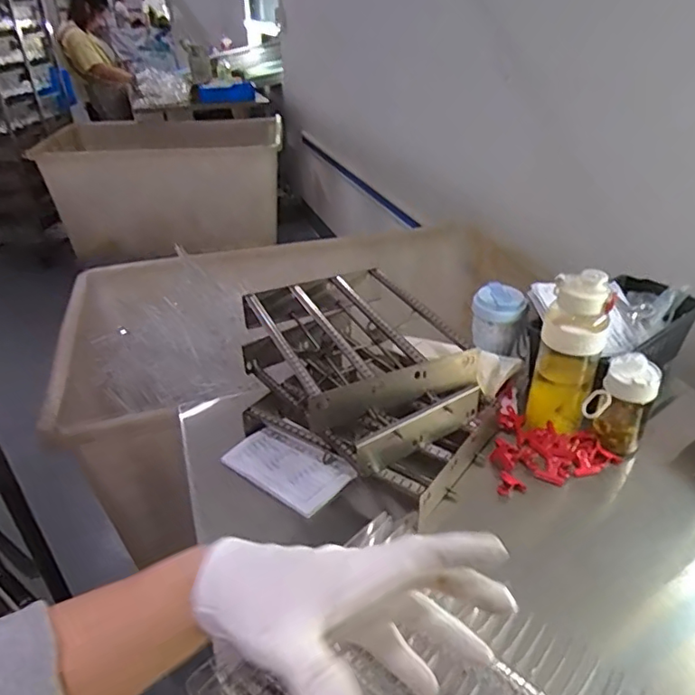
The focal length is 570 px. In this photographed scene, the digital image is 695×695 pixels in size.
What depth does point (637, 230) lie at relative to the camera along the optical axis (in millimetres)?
2211

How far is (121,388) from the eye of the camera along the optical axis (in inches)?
51.36

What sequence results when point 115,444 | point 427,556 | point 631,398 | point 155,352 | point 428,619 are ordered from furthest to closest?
1. point 155,352
2. point 115,444
3. point 631,398
4. point 428,619
5. point 427,556

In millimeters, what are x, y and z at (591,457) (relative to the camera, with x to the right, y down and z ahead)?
(352, 159, 815)

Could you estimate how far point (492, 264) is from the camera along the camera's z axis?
6.427 feet

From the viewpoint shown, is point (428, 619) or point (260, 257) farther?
point (260, 257)

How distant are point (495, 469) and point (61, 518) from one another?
95.6 cm

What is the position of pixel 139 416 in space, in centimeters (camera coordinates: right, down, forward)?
(-39.0, 12.9, 107.5)

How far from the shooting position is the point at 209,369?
1338 mm

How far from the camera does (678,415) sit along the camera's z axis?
105.2cm

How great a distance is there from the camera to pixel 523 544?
85.8cm

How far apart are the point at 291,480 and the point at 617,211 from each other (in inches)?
77.44

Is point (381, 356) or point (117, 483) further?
point (117, 483)

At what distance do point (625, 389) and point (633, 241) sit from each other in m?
1.69

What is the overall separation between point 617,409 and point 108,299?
42.96 inches

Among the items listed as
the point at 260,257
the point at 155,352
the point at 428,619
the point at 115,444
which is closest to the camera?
the point at 428,619

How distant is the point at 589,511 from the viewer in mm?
867

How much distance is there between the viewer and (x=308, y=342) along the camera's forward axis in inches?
37.12

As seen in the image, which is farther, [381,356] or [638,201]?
[638,201]

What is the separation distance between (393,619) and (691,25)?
7.331 feet

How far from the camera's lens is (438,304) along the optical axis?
202.2 centimetres

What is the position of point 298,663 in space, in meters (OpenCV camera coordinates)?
(-0.022, 0.145, 0.258)

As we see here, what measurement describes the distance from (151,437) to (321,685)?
0.91m
